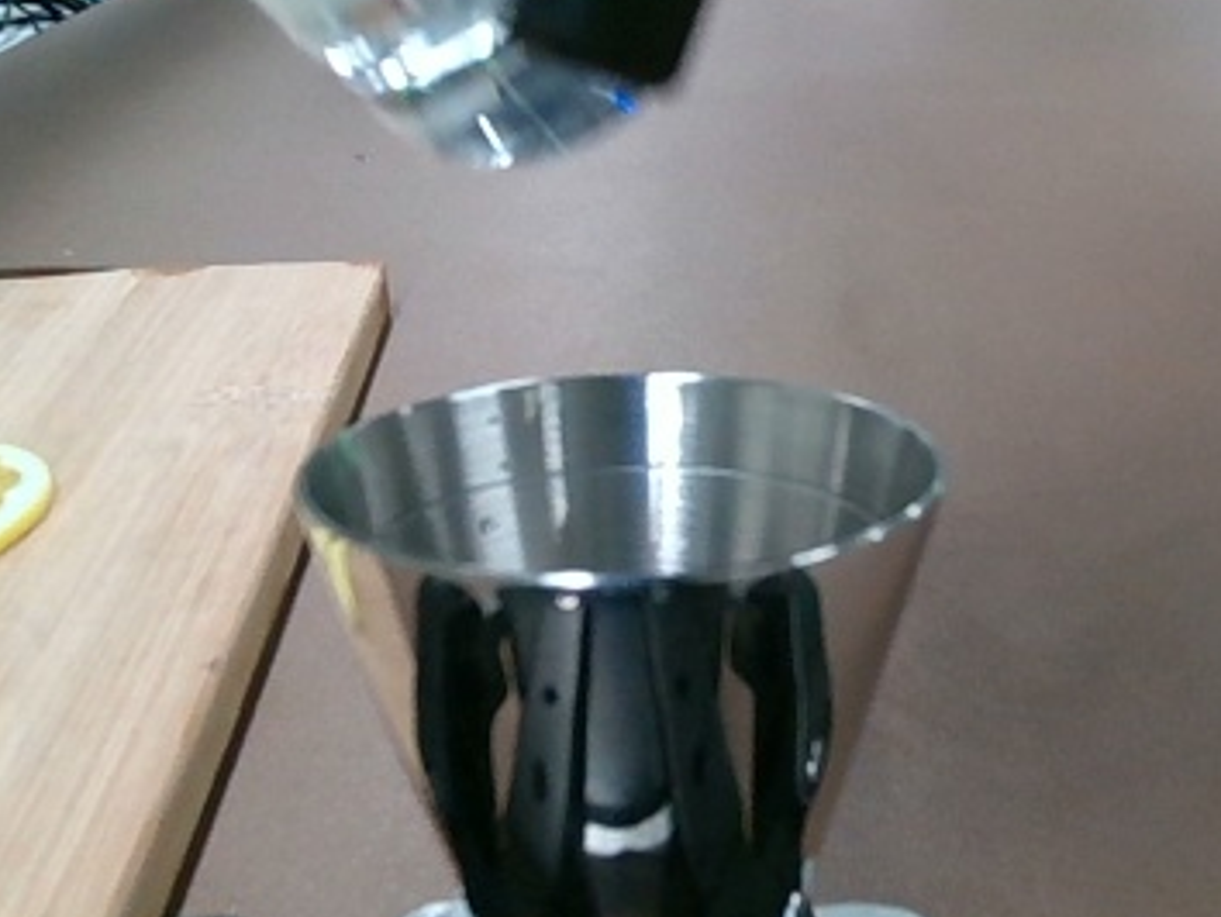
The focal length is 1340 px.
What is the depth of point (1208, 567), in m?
0.311
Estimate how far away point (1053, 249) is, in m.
0.489
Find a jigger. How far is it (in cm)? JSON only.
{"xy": [622, 591], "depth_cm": 8.7}
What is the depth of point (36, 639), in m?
0.253
